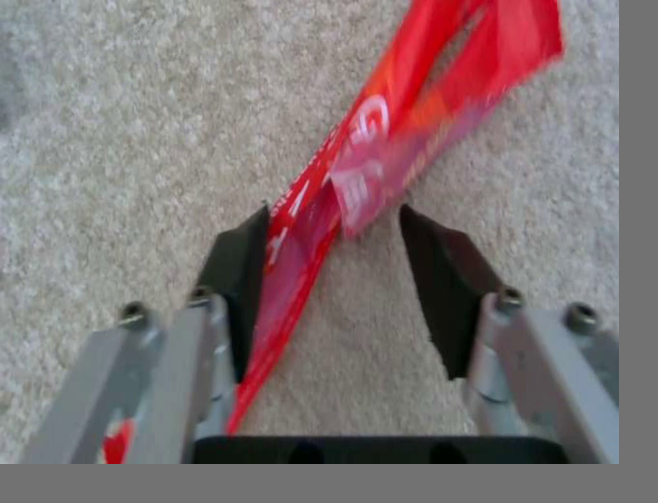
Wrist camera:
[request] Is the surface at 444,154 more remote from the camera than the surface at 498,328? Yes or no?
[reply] yes
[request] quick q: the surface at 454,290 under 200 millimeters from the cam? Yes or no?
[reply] yes
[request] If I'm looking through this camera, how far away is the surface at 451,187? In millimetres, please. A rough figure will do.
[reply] 138 millimeters
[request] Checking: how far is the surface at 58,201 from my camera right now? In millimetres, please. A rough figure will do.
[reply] 145 millimeters
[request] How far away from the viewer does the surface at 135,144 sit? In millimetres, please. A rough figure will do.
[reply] 147 millimeters
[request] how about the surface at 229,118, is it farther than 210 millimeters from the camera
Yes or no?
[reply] no
